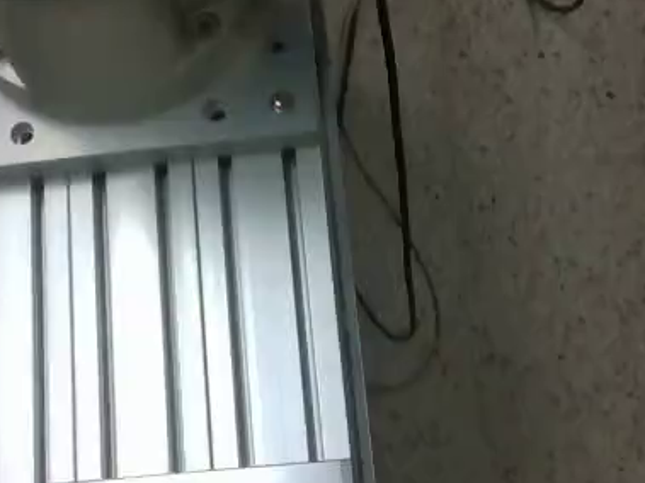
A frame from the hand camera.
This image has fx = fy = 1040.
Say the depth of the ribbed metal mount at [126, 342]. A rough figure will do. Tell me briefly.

About 46cm.

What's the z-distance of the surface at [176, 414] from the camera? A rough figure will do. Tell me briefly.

Looks like 46cm.

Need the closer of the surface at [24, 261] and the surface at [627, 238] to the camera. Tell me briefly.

The surface at [24, 261] is closer to the camera.

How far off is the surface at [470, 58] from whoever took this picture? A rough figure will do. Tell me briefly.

132cm, roughly.

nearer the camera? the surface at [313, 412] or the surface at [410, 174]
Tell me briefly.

The surface at [313, 412] is nearer.

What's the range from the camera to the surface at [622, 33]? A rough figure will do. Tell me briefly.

I'd say 131cm.

